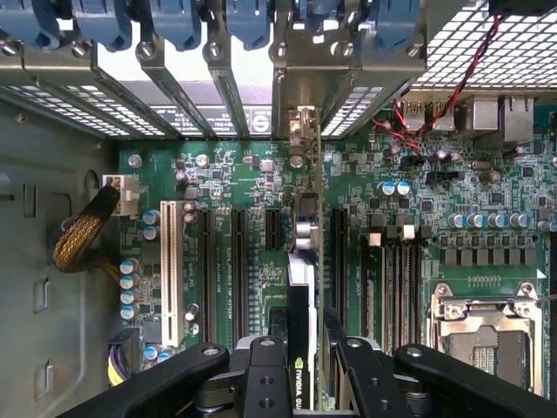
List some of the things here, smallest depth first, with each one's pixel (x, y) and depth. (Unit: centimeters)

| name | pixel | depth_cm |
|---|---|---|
| blue plastic clip | [34, 23] | 9.0 |
| blue plastic clip | [178, 22] | 9.0 |
| blue plastic clip | [107, 23] | 9.0 |
| blue plastic clip | [249, 21] | 9.1 |
| blue plastic clip | [395, 21] | 9.2 |
| white power connector | [128, 185] | 19.5 |
| white pci slot | [171, 212] | 20.0 |
| blue capacitor | [129, 266] | 20.2 |
| blue capacitor | [151, 217] | 20.4 |
| blue capacitor | [150, 352] | 20.5 |
| black expansion slot | [206, 241] | 20.9 |
| black expansion slot | [239, 238] | 21.0 |
| black expansion slot | [272, 223] | 21.0 |
| black expansion slot | [338, 239] | 21.1 |
| black expansion slot | [366, 325] | 21.6 |
| green motherboard | [440, 255] | 21.6 |

